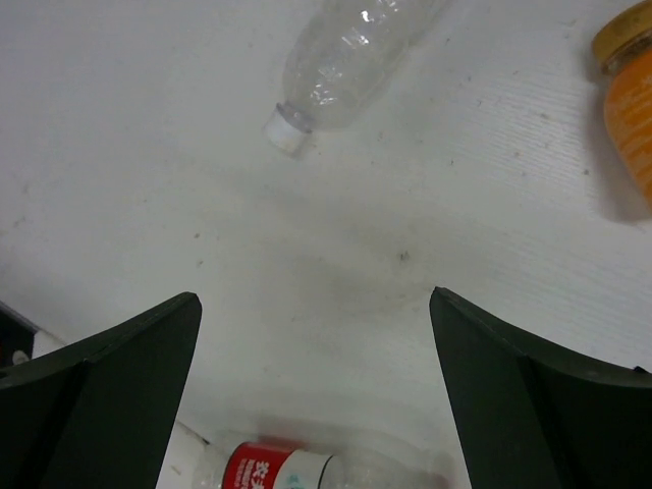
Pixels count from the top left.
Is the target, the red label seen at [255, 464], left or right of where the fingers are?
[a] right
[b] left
b
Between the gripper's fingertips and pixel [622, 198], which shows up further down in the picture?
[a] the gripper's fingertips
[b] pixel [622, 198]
a
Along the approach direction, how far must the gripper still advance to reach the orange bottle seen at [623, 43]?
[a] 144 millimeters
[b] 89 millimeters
a
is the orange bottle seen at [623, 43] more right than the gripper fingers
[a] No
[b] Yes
b
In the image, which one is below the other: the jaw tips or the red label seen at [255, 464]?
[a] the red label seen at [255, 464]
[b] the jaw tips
a
